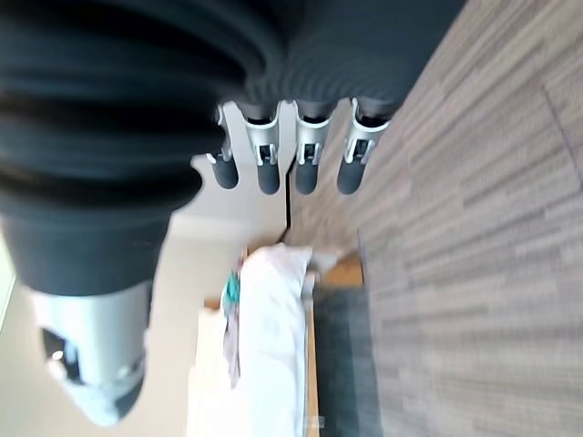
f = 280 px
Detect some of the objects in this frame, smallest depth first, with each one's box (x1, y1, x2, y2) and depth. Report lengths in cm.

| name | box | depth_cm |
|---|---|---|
| white blanket | [188, 245, 312, 437] | 105.6 |
| gray cloth | [223, 304, 240, 388] | 122.7 |
| wooden bed | [204, 247, 363, 437] | 132.9 |
| teal cloth | [222, 271, 240, 316] | 135.4 |

